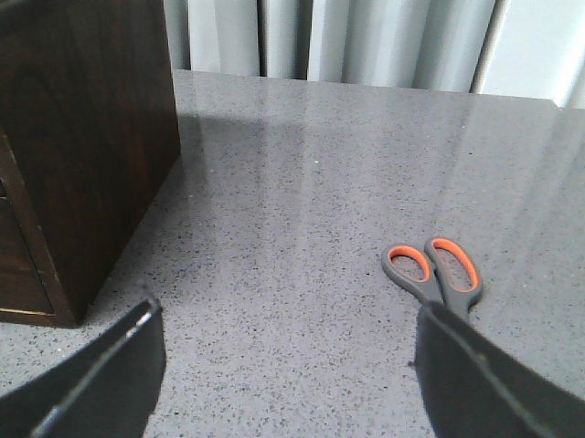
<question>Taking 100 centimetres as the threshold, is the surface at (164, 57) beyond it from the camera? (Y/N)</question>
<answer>N</answer>
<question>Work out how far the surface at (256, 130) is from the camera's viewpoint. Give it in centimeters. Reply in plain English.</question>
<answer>The range from the camera to the surface at (256, 130) is 57.6 centimetres.</answer>
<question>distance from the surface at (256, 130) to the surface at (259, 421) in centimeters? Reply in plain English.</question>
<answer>The distance of the surface at (256, 130) from the surface at (259, 421) is about 38.1 centimetres.</answer>
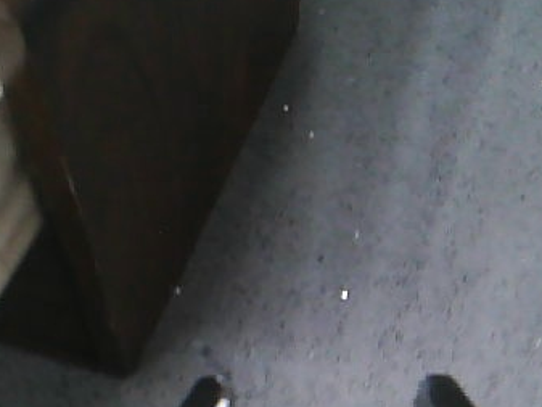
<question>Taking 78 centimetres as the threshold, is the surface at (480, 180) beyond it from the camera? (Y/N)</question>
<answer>N</answer>
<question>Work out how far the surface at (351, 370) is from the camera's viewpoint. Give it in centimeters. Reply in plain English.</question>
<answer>The range from the camera to the surface at (351, 370) is 35.4 centimetres.</answer>
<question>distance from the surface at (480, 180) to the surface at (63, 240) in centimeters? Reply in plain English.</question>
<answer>The distance of the surface at (480, 180) from the surface at (63, 240) is about 24.3 centimetres.</answer>
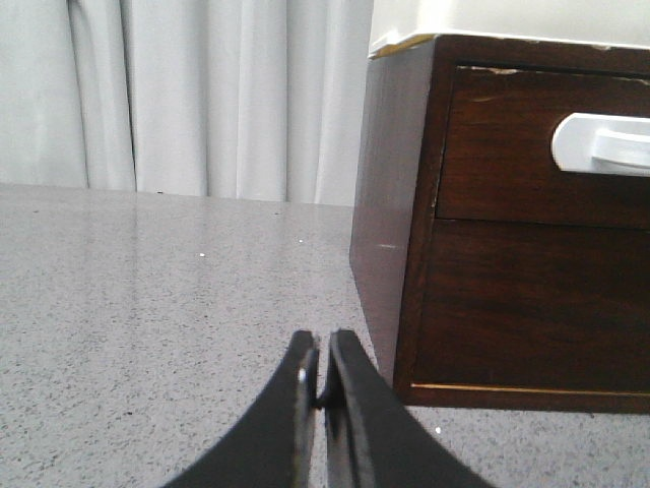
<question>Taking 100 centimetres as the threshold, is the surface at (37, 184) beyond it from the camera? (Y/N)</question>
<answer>N</answer>
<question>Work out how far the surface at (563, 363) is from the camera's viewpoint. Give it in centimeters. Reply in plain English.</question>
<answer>The range from the camera to the surface at (563, 363) is 29.9 centimetres.</answer>
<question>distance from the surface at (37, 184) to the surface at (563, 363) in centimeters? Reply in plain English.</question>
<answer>The distance of the surface at (37, 184) from the surface at (563, 363) is about 75.1 centimetres.</answer>
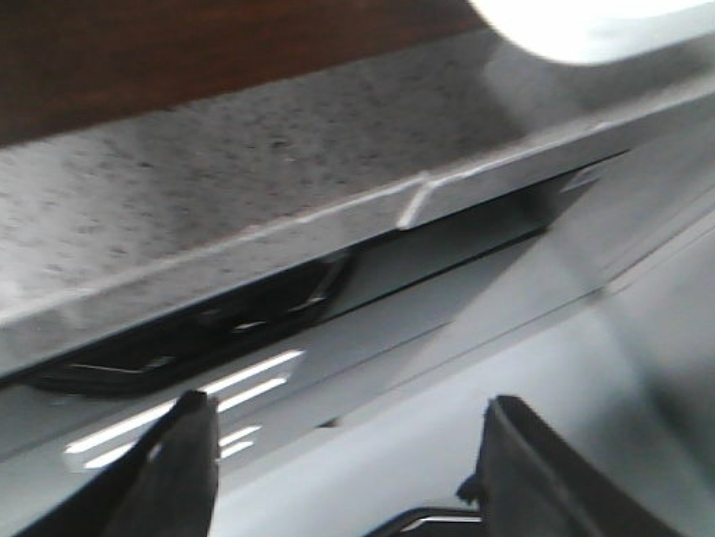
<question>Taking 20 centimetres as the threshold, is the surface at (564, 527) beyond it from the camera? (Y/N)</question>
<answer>N</answer>
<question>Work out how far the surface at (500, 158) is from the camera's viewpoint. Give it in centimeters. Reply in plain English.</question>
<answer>The range from the camera to the surface at (500, 158) is 28.4 centimetres.</answer>
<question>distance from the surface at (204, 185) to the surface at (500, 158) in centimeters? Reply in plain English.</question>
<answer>The distance of the surface at (204, 185) from the surface at (500, 158) is about 12.1 centimetres.</answer>
